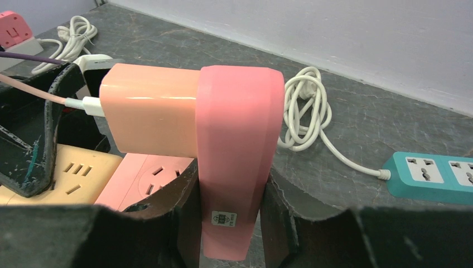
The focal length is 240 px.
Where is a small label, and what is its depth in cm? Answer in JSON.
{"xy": [223, 219], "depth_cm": 11.9}
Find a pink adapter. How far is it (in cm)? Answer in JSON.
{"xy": [204, 114], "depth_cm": 8.2}
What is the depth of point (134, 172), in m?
0.16
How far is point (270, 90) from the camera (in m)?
0.08
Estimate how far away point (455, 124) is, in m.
0.37
